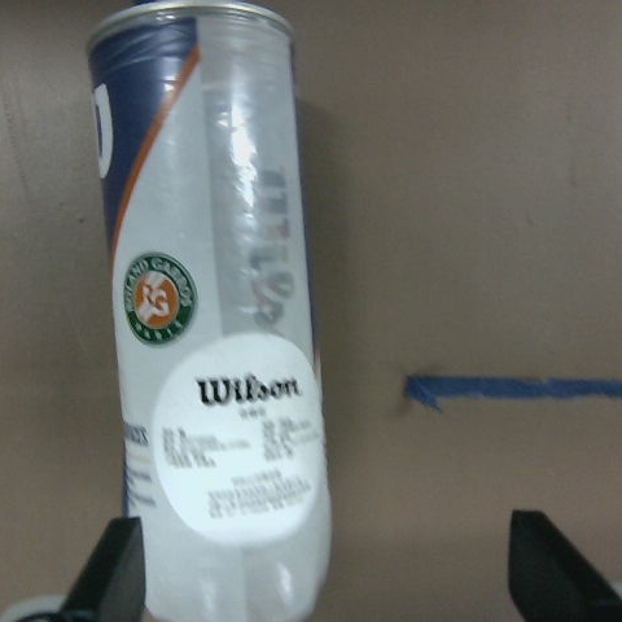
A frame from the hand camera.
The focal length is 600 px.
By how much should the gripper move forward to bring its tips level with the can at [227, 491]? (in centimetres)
3.3 centimetres.
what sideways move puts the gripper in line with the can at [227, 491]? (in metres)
0.028 metres left.
